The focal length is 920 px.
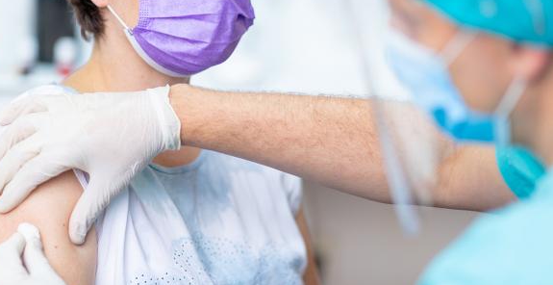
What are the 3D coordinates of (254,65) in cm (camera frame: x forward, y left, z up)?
(282, 7, 23)

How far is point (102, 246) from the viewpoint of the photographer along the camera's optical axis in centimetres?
146

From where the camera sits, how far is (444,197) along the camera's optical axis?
1.53 meters

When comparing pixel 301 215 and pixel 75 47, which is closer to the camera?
pixel 301 215

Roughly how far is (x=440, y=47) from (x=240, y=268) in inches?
30.4

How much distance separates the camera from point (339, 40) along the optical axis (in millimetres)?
2604

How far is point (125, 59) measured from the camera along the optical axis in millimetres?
1601

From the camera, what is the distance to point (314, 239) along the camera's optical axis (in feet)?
10.5

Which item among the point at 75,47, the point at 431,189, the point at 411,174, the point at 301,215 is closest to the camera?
the point at 411,174

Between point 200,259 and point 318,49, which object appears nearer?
point 200,259

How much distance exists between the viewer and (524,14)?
856 millimetres

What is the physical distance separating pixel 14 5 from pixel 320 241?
1.31 metres

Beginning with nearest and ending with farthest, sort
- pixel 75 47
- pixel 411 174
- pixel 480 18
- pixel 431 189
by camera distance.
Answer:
pixel 480 18
pixel 411 174
pixel 431 189
pixel 75 47

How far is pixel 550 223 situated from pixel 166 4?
87 cm

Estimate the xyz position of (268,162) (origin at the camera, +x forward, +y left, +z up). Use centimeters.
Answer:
(153, 1, -3)

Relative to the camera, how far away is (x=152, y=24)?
5.09 ft

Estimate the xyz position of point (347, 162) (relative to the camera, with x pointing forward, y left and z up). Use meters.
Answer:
(1.58, -0.12, -0.03)

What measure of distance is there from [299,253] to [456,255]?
2.74 ft

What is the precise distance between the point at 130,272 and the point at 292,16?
1658 millimetres

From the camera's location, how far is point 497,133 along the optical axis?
97 cm

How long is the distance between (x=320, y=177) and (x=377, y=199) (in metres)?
0.11

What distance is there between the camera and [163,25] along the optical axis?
1.55m
